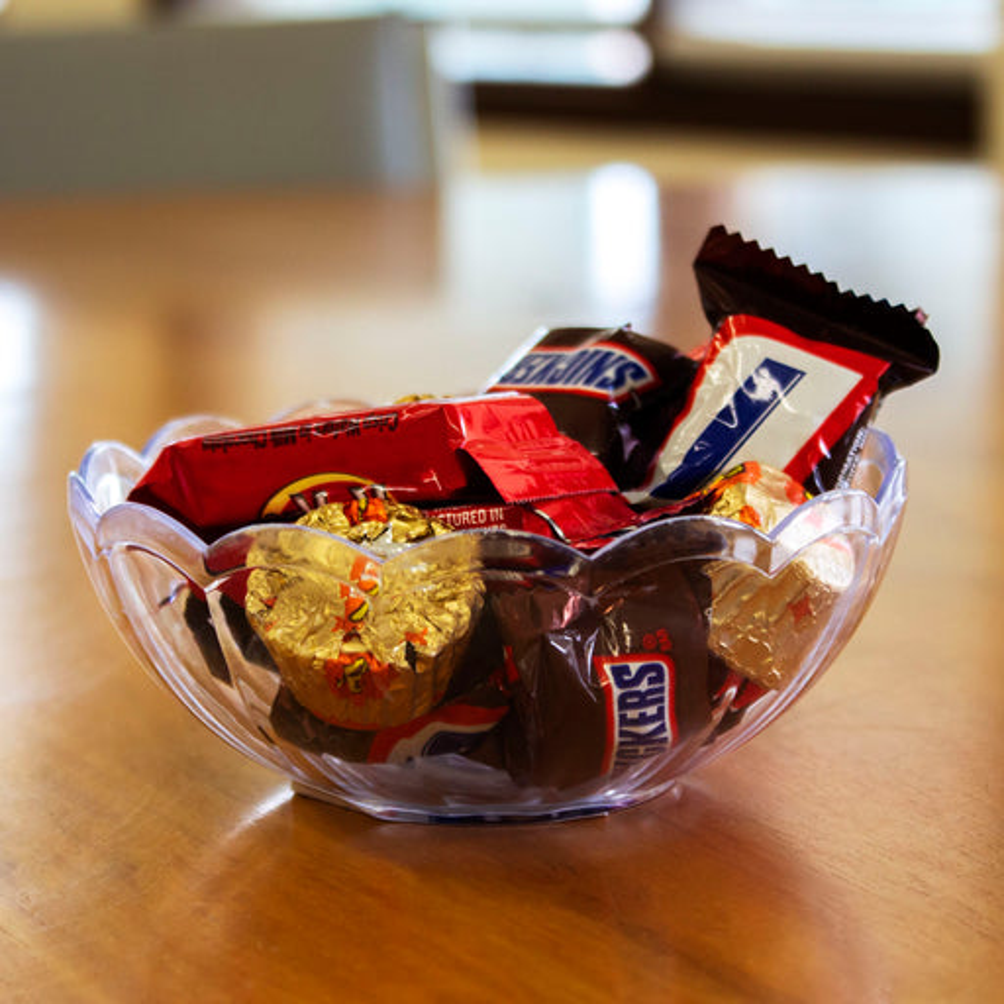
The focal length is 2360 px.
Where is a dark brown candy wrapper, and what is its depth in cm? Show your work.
Pixel: (604, 675)
Edges: (506, 757), (701, 589)
Apparent size = √((701 − 506)² + (757 − 589)²) = 257 px
Actual size ≈ 3.3 cm
Distance from the camera = focal length × actual size ÷ apparent size = 2360 × 3.3 ÷ 257 = 30.3 cm
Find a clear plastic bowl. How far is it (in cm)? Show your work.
Pixel: (510, 659)
Edges: (128, 642), (846, 642)
Apparent size = 846 − 128 = 718 px
Actual size ≈ 9.5 cm
Distance from the camera = focal length × actual size ÷ apparent size = 2360 × 9.5 ÷ 718 = 31.2 cm
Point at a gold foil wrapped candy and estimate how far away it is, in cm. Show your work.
Pixel: (363, 612)
Edges: (277, 534), (448, 685)
Apparent size = √((448 − 277)² + (685 − 534)²) = 228 px
Actual size ≈ 2.9 cm
Distance from the camera = focal length × actual size ÷ apparent size = 2360 × 2.9 ÷ 228 = 30.0 cm
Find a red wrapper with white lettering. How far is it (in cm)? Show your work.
Pixel: (389, 461)
Edges: (146, 473), (593, 457)
Apparent size = √((593 − 146)² + (473 − 457)²) = 447 px
Actual size ≈ 6.2 cm
Distance from the camera = focal length × actual size ÷ apparent size = 2360 × 6.2 ÷ 447 = 32.7 cm
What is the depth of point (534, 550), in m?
0.299
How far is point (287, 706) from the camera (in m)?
0.312
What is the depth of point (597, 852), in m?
0.319
